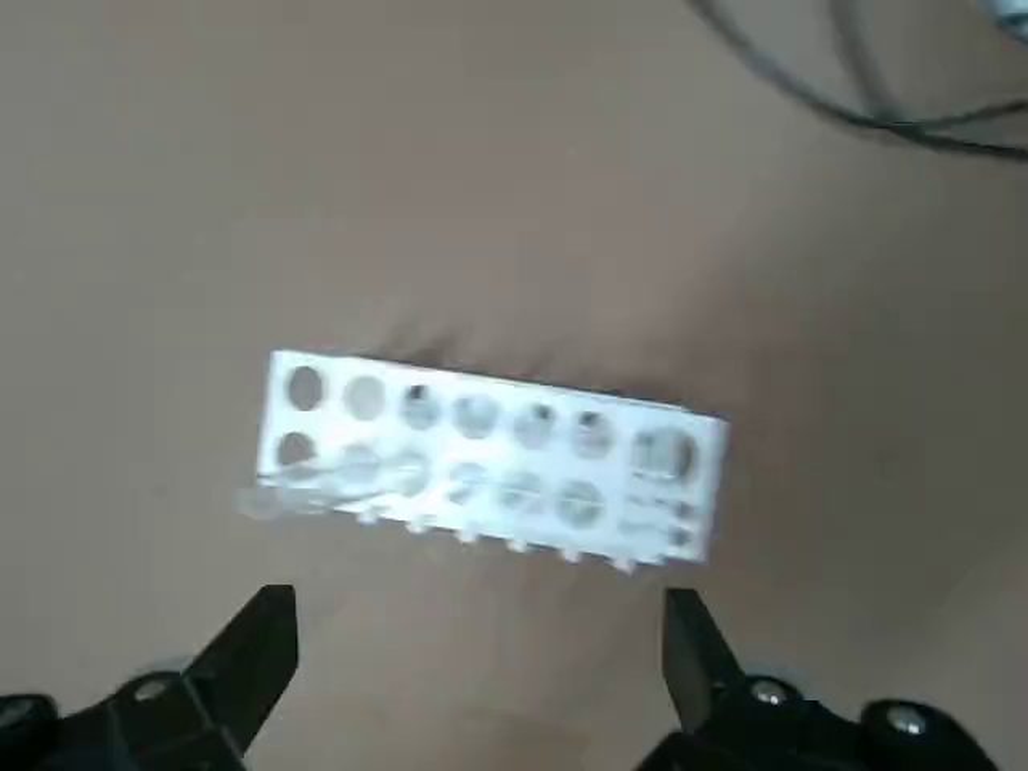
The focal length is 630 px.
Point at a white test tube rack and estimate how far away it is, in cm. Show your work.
Position in the image: (490, 458)
Edges: (476, 538), (501, 379)
Apparent span = √((501 - 476)² + (538 - 379)²) = 161 px
Real span ≈ 8.0 cm
Distance = focal length × real span / apparent span = 630 × 8.0 / 161 = 31.3 cm
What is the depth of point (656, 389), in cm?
39.8
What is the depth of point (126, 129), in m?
0.427
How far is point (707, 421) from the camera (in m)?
0.301
